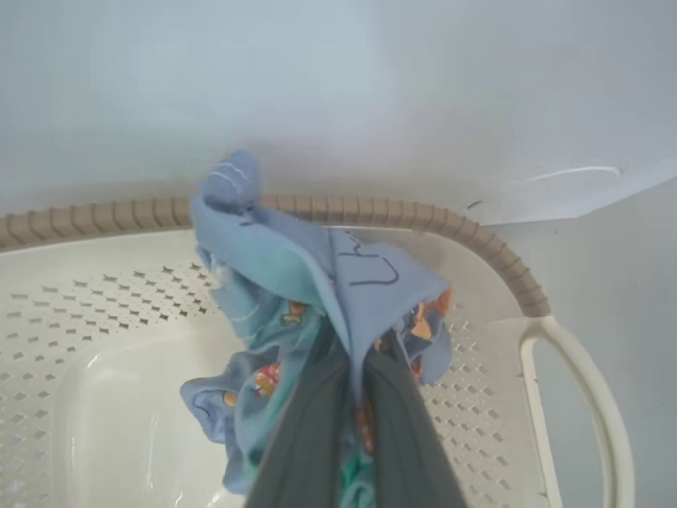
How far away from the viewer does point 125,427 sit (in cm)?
24.3

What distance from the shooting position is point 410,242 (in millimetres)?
156

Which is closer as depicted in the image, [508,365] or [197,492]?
[508,365]

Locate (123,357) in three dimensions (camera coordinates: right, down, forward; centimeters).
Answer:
(-15.0, 7.2, 25.1)

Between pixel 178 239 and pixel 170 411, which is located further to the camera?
pixel 170 411

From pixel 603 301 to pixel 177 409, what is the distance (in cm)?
38.2

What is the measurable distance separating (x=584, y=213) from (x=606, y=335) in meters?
0.120

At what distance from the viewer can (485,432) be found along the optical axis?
17.9 cm

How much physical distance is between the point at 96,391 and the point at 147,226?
0.176 meters

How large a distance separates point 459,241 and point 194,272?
135 mm

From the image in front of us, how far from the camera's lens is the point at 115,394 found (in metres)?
0.246

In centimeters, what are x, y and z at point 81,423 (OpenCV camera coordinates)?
(-17.2, 11.4, 24.0)

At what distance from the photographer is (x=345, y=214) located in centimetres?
14.2

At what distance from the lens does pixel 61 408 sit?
23.9 centimetres

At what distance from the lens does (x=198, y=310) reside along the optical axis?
0.817 feet

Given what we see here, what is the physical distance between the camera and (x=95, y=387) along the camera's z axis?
245 millimetres

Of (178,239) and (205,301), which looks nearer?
(178,239)

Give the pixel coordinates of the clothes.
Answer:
(310, 275)
